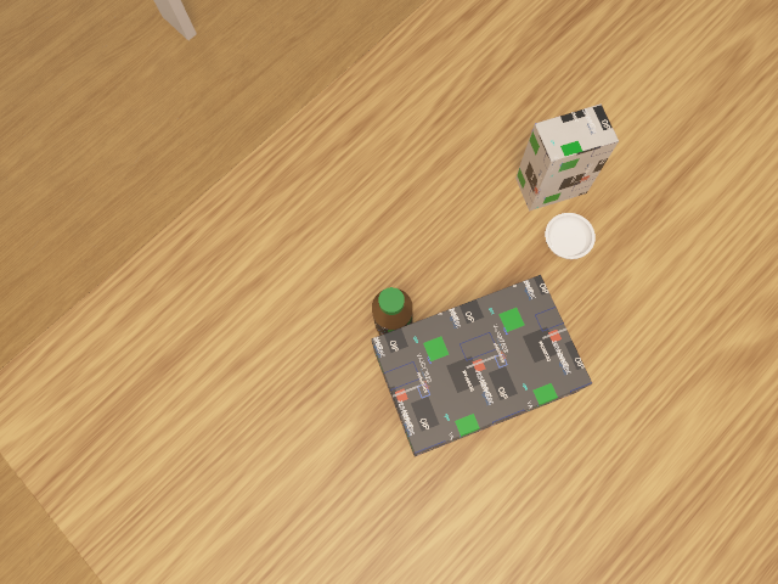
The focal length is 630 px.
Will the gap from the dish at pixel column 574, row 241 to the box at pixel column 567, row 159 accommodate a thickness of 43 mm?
Nope.
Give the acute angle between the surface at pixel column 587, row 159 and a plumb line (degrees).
0°.
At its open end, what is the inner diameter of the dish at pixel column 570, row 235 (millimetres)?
58 mm.
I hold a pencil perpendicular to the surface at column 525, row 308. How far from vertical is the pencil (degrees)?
0°.
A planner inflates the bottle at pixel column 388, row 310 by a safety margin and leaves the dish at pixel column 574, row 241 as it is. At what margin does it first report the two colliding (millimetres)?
206 mm.
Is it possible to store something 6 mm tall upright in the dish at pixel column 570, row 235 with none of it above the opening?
Yep.
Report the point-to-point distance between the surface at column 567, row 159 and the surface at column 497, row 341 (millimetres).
230 mm.
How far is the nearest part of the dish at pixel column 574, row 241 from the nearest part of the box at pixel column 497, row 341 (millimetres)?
64 mm.
